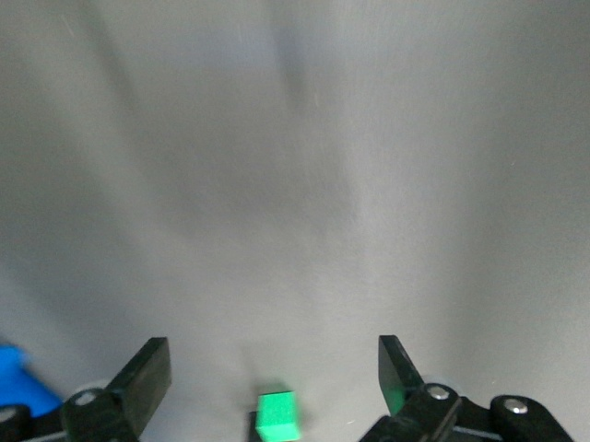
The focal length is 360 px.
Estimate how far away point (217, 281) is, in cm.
29.5
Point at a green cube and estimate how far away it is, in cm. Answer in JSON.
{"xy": [277, 414], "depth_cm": 37.0}
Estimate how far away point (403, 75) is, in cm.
20.4
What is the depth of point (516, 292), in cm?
30.3
